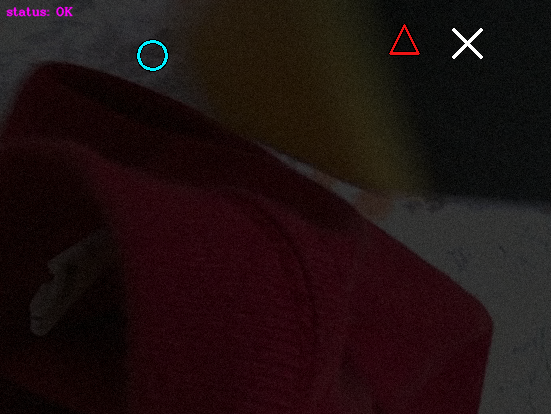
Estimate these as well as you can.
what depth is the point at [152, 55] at ~48.1 centimetres
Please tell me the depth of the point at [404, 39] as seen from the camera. ~6.4 centimetres
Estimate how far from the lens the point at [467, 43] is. ~6.3 centimetres
